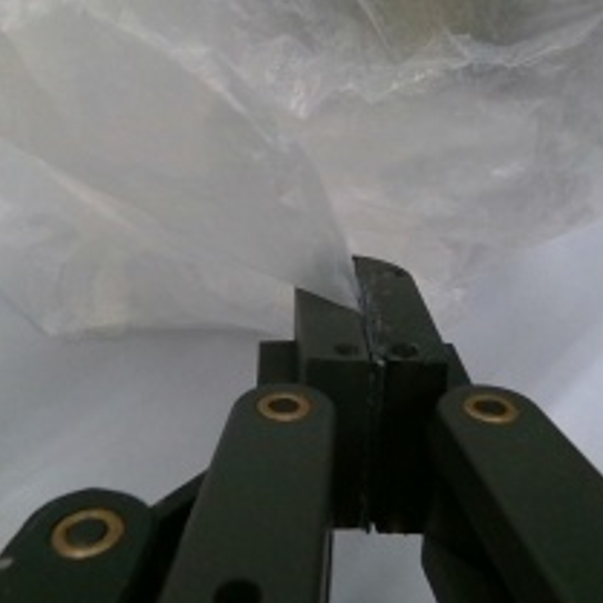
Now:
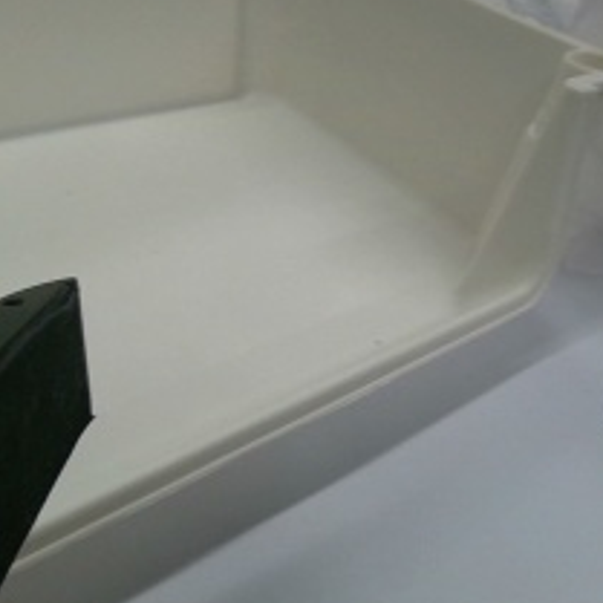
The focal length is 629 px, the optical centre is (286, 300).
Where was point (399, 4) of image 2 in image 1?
out of view
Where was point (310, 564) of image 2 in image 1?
out of view
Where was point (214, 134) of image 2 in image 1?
out of view
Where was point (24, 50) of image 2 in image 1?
out of view
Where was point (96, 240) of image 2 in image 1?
out of view
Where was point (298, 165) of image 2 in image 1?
out of view
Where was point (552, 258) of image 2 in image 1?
out of view
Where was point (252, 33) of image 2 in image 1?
out of view
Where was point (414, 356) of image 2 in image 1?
out of view
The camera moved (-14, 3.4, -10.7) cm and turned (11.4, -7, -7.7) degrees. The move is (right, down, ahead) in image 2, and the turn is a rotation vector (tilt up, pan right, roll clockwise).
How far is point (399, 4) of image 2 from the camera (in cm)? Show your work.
In image 1: out of view, so can't triangulate
Depth ≈ 24.1 cm
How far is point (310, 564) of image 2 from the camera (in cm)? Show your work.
In image 1: out of view, so can't triangulate
Depth ≈ 14.8 cm
